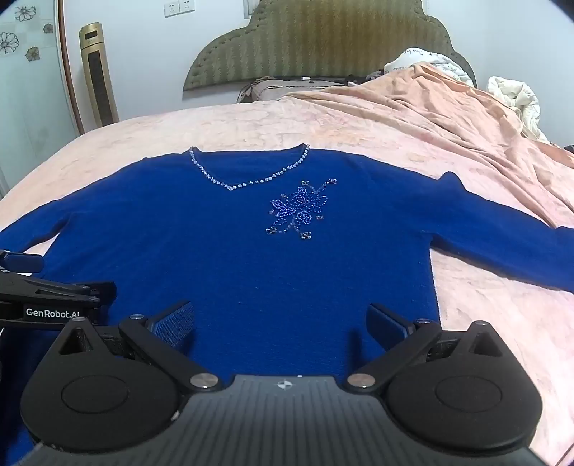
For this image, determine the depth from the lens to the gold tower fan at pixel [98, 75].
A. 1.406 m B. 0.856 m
B
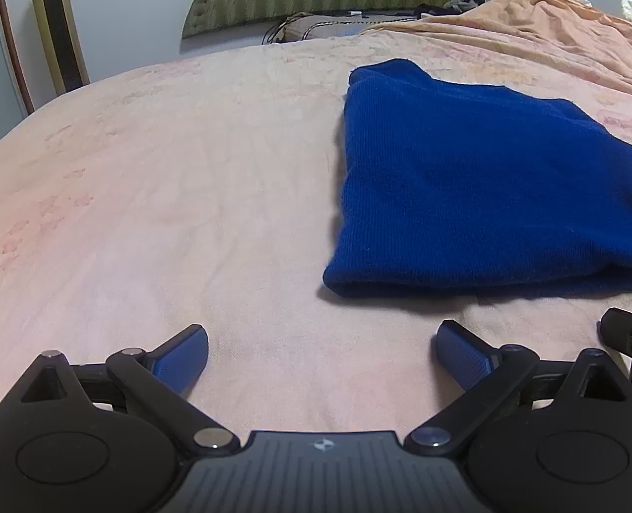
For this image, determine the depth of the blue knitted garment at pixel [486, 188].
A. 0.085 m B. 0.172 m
B
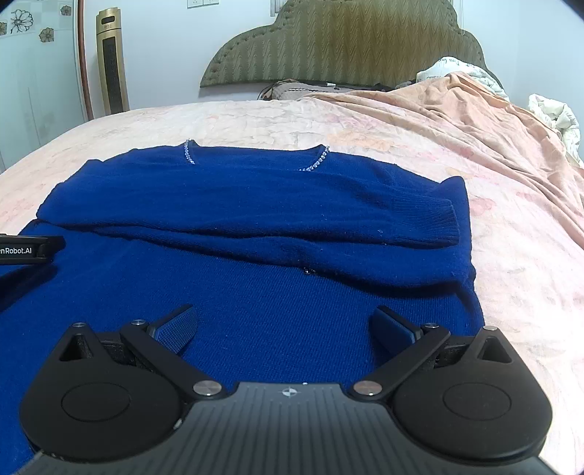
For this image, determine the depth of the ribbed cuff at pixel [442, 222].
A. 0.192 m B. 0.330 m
A
